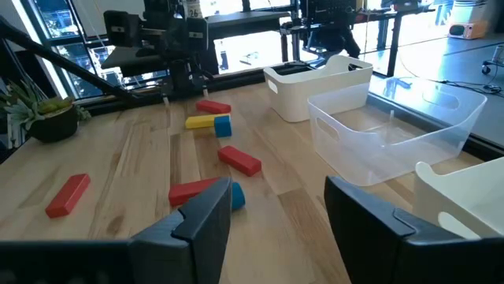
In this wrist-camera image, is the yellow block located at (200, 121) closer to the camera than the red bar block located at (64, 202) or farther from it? Farther
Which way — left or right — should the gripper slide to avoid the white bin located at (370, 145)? Left
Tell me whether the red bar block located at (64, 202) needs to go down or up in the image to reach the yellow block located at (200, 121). Up
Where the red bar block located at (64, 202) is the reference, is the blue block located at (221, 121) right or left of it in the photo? Right
